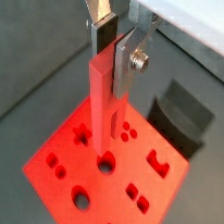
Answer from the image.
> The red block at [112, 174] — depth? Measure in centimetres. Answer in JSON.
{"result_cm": 31.9}
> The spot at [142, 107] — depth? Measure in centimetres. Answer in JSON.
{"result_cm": 44.5}
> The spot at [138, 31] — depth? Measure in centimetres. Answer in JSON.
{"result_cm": 11.0}
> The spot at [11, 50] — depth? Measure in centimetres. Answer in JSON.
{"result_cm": 38.9}
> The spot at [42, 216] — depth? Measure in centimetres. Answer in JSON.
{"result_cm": 32.3}
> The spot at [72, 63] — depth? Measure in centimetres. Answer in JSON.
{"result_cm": 48.5}
